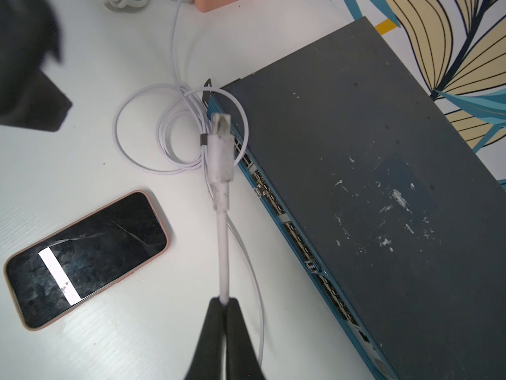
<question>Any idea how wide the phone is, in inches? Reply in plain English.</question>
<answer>Side to side, the width of the phone is about 2.8 inches.</answer>
